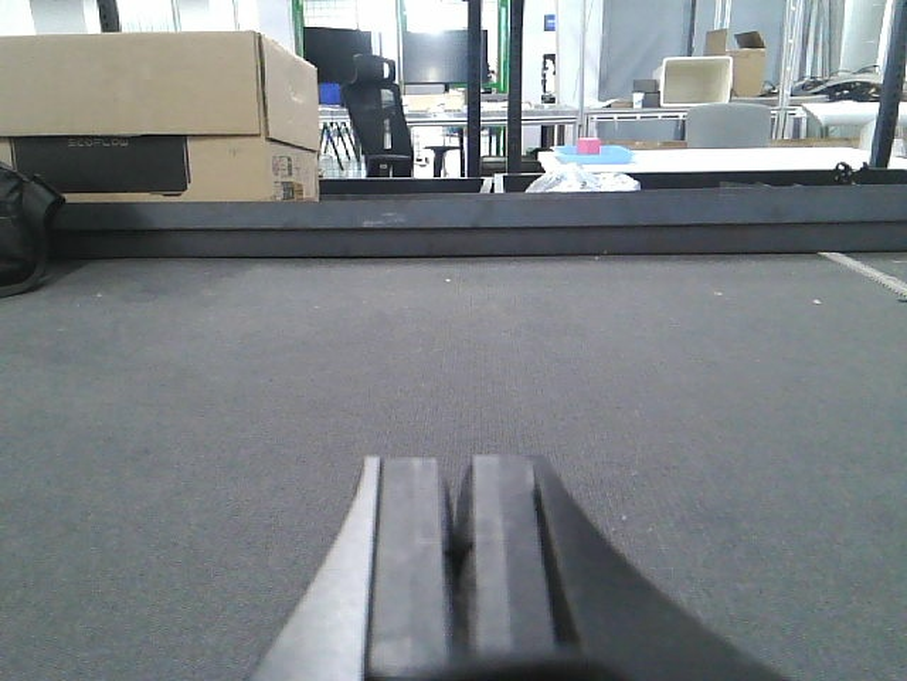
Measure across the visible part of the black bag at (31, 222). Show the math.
Real span ~ 12.9 cm
Edges: (31, 178), (31, 288)
Apparent span = 288 - 178 = 110 px
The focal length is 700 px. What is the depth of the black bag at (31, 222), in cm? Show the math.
Depth = focal length * real span / apparent span = 700 * 12.9 / 110 = 82.1 cm
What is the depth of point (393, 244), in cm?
91.6
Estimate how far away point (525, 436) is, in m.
0.467
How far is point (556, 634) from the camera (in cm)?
7.3
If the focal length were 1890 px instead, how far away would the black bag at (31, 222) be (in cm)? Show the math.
Depth = focal length * real span / apparent span = 1890 * 12.9 / 110 = 221.6 cm
